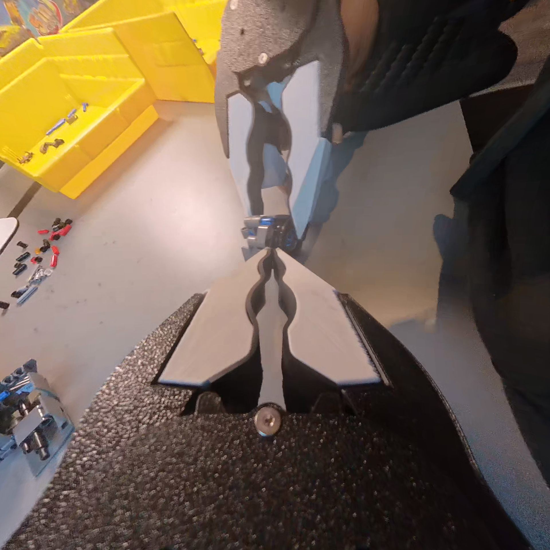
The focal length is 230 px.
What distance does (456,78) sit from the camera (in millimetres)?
222

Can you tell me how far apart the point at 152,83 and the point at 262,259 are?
0.439 m

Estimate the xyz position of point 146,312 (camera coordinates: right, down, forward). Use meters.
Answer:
(-0.118, 0.035, 0.212)

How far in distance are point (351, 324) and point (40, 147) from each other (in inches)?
24.65

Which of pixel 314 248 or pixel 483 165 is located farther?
pixel 314 248

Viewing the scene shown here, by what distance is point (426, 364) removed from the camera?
14.2 cm

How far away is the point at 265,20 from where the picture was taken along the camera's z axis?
0.456ft

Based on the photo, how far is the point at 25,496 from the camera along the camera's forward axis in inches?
6.53

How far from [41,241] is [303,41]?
38.1cm

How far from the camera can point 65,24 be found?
0.438m

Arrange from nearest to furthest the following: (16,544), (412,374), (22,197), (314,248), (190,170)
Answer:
(16,544), (412,374), (314,248), (190,170), (22,197)

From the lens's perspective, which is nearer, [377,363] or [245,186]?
[377,363]

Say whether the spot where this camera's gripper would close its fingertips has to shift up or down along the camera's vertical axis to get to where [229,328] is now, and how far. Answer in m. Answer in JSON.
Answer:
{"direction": "down", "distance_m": 0.033}

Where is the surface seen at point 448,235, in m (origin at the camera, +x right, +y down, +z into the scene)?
(0.130, -0.029, 0.173)

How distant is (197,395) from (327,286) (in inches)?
2.58

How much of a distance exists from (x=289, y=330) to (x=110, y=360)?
0.197m

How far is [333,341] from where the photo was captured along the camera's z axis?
76 millimetres

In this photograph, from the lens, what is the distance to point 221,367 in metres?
0.068

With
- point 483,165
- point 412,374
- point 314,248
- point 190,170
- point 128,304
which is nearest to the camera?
point 412,374

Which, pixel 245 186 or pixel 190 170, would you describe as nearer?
pixel 245 186

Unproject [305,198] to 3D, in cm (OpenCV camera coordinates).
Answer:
(2.0, -5.1, 15.3)

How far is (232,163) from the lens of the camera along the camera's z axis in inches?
6.96

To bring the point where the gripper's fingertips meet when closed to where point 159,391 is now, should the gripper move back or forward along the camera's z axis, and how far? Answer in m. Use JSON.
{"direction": "back", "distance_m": 0.091}

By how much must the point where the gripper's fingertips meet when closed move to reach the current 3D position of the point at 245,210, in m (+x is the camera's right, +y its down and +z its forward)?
(-0.023, -0.036, 0.026)

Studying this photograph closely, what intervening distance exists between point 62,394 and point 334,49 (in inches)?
12.50

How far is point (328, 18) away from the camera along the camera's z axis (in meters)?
0.124

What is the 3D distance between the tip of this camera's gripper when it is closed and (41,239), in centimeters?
35.1
